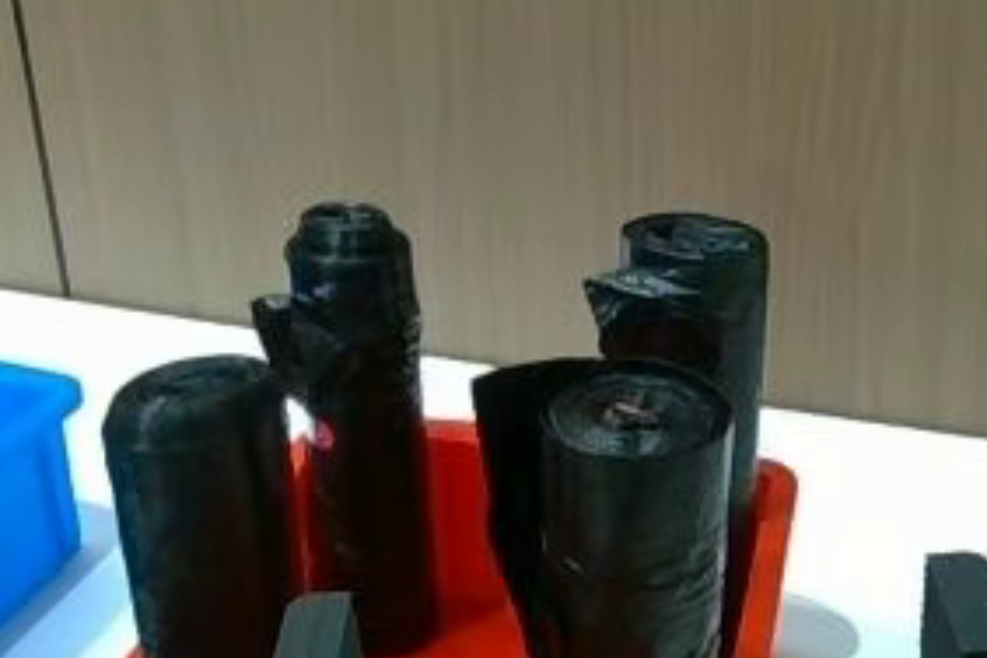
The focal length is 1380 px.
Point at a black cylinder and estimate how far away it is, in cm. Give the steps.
Position in the image: (201, 428)
Endpoints: (128, 570), (290, 545)
Size in the image = √((290 - 128)² + (570 - 545)²) = 164 px
Actual size ≈ 4.0 cm
Depth = focal length × actual size / size in the image = 1380 × 4.0 / 164 = 33.7 cm
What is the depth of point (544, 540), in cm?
33.6
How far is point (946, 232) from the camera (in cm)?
60.0
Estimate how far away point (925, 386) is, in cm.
63.0
